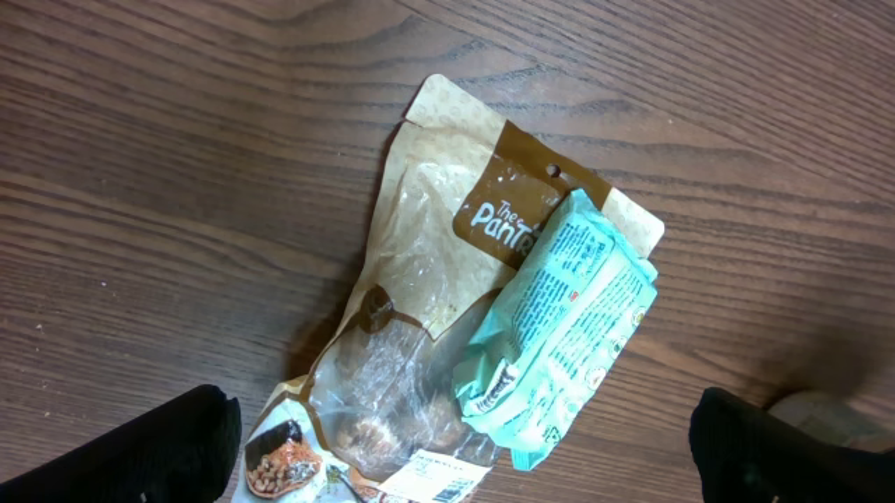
The brown snack pouch lies at roughly eight inches from the camera.
The longest measurement of the teal-green plastic packet is around five inches.
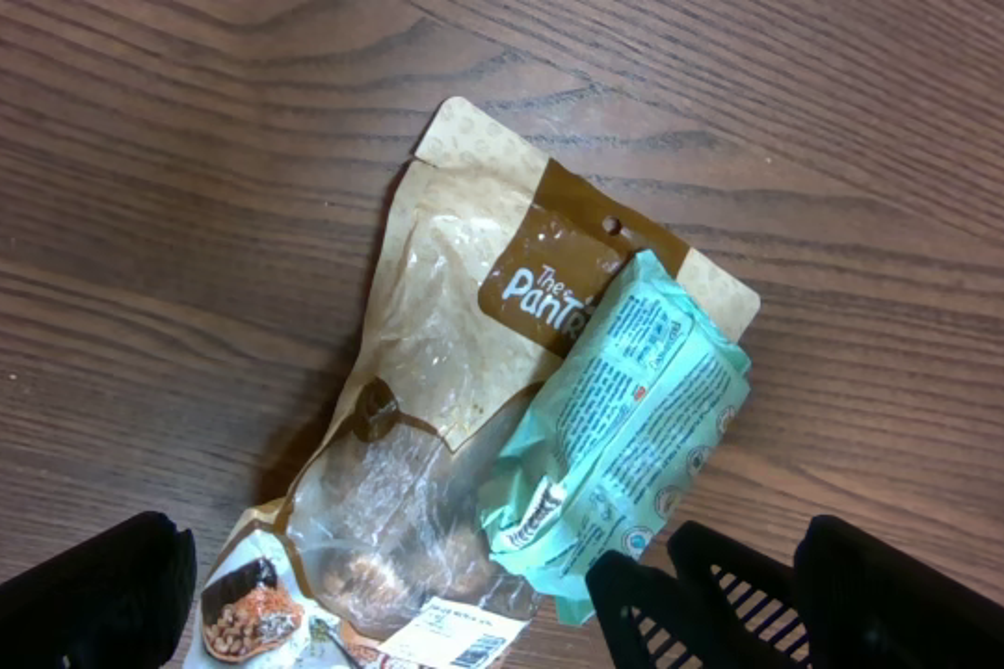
The teal-green plastic packet lies at roughly eight inches from the camera.
